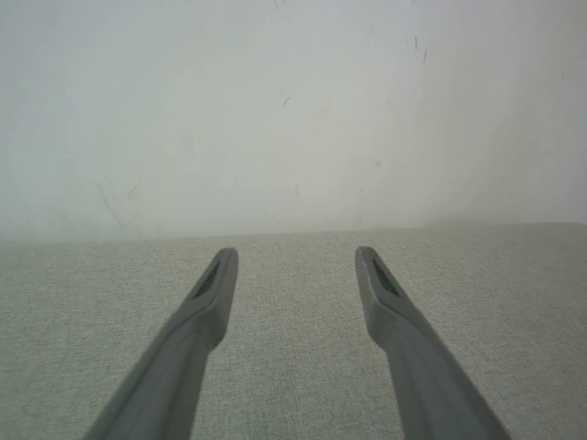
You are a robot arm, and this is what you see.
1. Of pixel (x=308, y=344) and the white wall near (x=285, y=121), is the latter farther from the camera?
Yes.
